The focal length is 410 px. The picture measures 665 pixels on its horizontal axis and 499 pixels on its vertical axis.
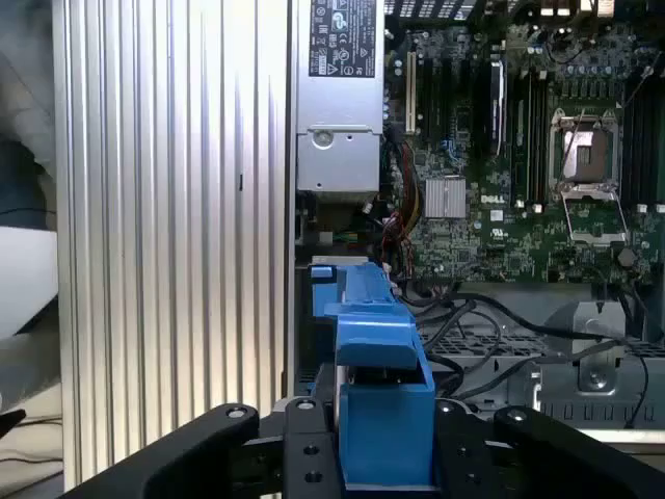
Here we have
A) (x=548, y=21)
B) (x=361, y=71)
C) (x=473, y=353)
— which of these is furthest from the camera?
(x=548, y=21)

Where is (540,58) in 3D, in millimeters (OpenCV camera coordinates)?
(229, -215, 445)

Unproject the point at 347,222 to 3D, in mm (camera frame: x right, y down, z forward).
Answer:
(17, -33, 425)

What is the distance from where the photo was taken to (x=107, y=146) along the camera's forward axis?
1.576 ft

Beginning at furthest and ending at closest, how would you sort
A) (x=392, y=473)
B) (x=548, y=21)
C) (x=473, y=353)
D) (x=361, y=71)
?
(x=548, y=21)
(x=473, y=353)
(x=361, y=71)
(x=392, y=473)

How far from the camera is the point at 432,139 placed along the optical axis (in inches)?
17.79

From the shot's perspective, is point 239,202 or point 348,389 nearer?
point 348,389

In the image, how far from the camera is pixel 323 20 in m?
0.310

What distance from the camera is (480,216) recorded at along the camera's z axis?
456 millimetres

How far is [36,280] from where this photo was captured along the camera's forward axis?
55.5 centimetres

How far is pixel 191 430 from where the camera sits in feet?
0.320

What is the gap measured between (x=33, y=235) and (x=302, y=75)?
484mm

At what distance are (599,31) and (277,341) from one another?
1.649 feet

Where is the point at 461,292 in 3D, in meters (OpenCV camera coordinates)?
(0.145, 0.042, 0.458)

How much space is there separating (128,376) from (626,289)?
1.906 ft

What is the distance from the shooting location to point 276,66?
0.476 metres

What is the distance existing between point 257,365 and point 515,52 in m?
0.457

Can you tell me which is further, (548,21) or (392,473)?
(548,21)

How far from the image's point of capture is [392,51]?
1.459 feet

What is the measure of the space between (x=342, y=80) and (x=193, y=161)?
23.8 centimetres

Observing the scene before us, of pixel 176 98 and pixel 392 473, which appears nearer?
pixel 392 473

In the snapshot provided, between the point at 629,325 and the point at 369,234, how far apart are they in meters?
0.317

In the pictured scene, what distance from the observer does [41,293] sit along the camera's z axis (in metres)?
0.543
